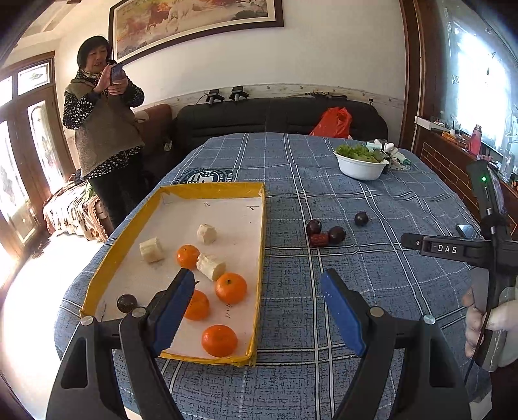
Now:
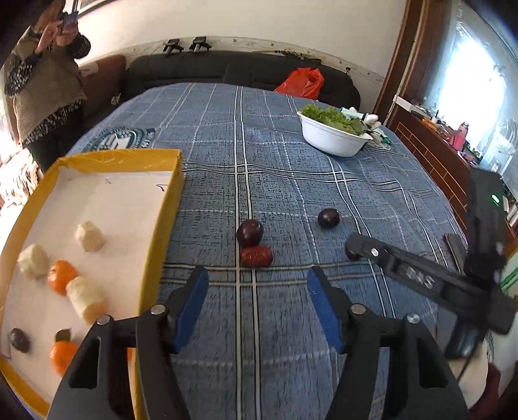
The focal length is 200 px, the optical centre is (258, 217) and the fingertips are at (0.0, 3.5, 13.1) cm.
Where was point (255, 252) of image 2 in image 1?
[319, 236]
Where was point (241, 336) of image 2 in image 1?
[314, 282]
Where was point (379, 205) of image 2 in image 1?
[397, 209]
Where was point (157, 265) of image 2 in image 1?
[263, 247]
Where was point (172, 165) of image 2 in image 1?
[258, 193]
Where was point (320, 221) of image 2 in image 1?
[356, 221]
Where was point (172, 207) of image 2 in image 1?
[265, 217]
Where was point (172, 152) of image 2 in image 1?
[258, 184]
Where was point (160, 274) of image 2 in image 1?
[264, 252]
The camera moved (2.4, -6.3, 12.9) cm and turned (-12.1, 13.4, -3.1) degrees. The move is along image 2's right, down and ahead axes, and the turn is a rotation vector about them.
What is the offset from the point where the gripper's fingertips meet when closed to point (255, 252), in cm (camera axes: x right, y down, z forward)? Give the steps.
Match in image 1: (319, 236)
Lens distortion: small
Without the rotation = (319, 236) rotated by (12.1, -13.4, 3.1) degrees = (270, 195)
Shift in y = 195 − 252 = -57 px
Pixels from centre = 195 − 217 = -22 px
Depth = (focal length × move down − pixels from centre × move ahead) ÷ shift = (200 × (-6.3) − (-22) × 12.9) ÷ (-57) = (-1260 − (-283.8)) ÷ (-57) = -976.2 ÷ (-57) = 17.1 cm
Right of the camera = (x − centre x) × depth ÷ focal length = (255 − 258) × 17.1 ÷ 200 = -0.3 cm
Down from the camera = (y − centre y) × depth ÷ focal length = (252 − 217) × 17.1 ÷ 200 = 3.0 cm
From the fingertips = (right, down, depth) − fingertips = (-0.3, 3.0, 17.1) − (0.0, 3.5, 13.1) = (-0.3, -0.5, 4.0) cm
Is that point where the fingertips would close? no
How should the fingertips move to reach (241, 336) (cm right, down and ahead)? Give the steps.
Match in image 1: (314, 282)
Lens distortion: too large to triangulate
Depth by eye ≈ 14.0 cm
Right of the camera ≈ -1.3 cm
Down from the camera ≈ 9.6 cm
From the fingertips = (right, down, depth) − fingertips = (-1.3, 9.6, 14.0) − (0.0, 3.5, 13.1) = (-1.3, 6.1, 0.9) cm
Is that point where the fingertips would close? no
